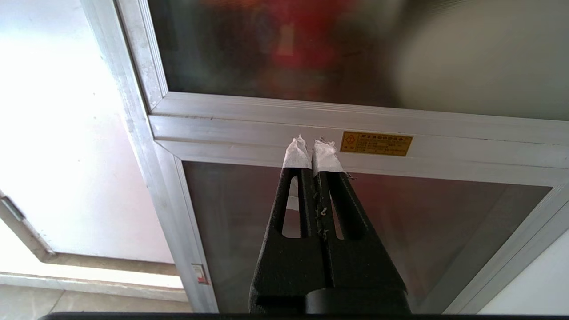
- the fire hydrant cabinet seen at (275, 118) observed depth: 371 millimeters
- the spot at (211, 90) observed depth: 357 millimeters
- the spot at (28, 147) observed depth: 722 millimeters
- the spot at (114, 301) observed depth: 1094 millimeters
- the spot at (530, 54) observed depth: 307 millimeters
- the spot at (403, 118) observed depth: 356 millimeters
